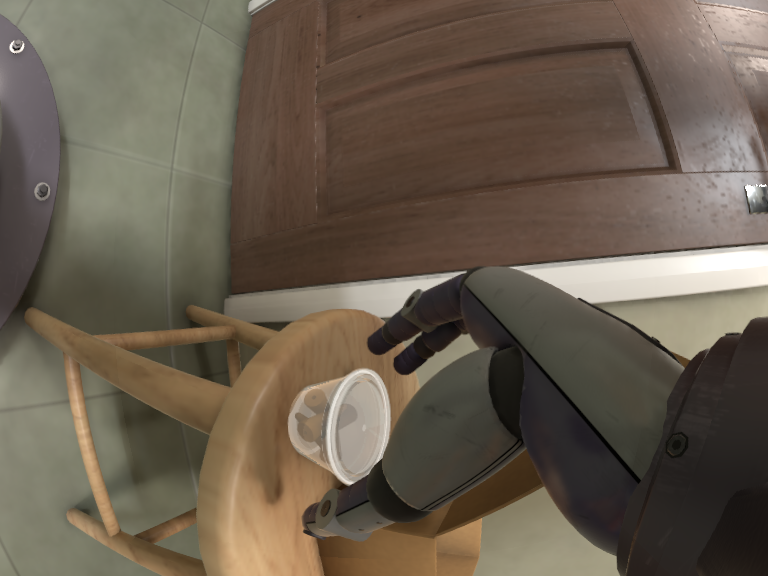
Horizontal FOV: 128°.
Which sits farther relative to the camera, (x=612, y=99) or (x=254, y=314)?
(x=254, y=314)

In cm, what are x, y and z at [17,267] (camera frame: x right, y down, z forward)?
(-46.8, -2.6, 26.0)

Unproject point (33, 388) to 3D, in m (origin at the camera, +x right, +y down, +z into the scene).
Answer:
(-0.491, 0.141, 0.288)

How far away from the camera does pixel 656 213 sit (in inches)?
13.82

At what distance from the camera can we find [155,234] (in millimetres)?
515

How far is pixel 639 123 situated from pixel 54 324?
79.2 centimetres

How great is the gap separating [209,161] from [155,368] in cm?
57.0

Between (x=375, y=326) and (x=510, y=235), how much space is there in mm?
260

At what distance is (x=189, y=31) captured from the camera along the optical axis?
0.538m

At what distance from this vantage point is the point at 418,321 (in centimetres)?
17.8

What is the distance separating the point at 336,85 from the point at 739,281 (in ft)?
2.395

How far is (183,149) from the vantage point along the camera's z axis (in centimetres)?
56.7

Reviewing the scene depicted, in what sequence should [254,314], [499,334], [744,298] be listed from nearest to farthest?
[499,334], [744,298], [254,314]

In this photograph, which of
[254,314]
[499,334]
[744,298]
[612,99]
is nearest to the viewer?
[499,334]

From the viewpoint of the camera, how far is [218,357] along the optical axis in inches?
24.75

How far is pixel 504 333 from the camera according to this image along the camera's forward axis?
8.8 centimetres

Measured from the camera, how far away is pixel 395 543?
0.508 feet

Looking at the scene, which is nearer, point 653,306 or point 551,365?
point 551,365

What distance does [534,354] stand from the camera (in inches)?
2.82

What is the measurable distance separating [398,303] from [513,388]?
418 millimetres

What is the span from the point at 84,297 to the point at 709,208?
35.92 inches

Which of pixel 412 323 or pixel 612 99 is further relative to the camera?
pixel 612 99

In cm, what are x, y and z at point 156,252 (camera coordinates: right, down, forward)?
(-40.3, -6.3, 51.7)
